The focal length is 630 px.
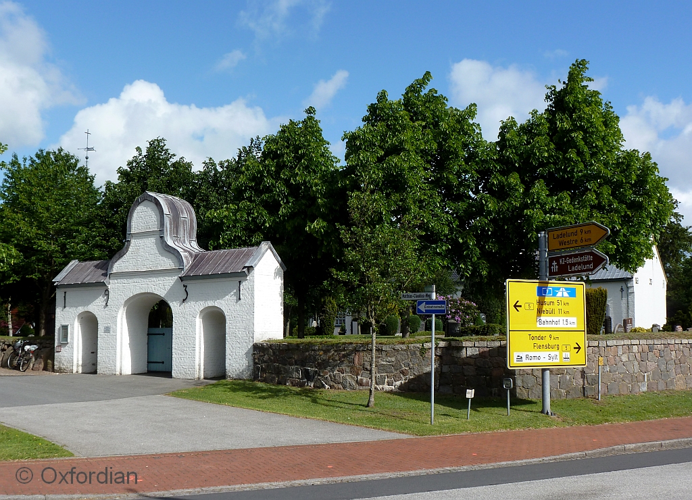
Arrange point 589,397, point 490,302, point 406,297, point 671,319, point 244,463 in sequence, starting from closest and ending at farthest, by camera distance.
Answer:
1. point 244,463
2. point 406,297
3. point 589,397
4. point 671,319
5. point 490,302

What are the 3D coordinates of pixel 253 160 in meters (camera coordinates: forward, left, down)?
(25.92, 3.82, -3.70)

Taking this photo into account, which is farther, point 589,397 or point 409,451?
point 589,397

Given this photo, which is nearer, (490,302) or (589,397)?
(589,397)

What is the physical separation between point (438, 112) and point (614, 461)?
57.1 ft

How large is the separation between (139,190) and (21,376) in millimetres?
10814

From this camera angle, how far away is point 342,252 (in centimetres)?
2259

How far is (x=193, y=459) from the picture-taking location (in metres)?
10.2

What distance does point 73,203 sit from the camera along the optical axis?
32125 millimetres

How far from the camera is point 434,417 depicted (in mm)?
14922

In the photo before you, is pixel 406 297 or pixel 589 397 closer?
pixel 406 297

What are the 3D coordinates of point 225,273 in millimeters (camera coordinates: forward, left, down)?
(21422, 4125, 797)

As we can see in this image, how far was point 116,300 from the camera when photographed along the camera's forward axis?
24.1m

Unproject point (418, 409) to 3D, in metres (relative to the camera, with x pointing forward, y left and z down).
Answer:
(15.91, -1.84, 4.06)

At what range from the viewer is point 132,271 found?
23672 mm

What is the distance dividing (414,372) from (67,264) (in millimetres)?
18440

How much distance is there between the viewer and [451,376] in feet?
58.7

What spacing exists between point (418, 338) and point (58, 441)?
10.8 meters

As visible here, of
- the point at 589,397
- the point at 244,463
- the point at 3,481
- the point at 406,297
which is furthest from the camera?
the point at 589,397

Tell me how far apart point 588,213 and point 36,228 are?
24.9 meters

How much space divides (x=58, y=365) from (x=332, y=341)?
12790mm

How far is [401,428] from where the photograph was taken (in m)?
13.5

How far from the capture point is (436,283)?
153 feet
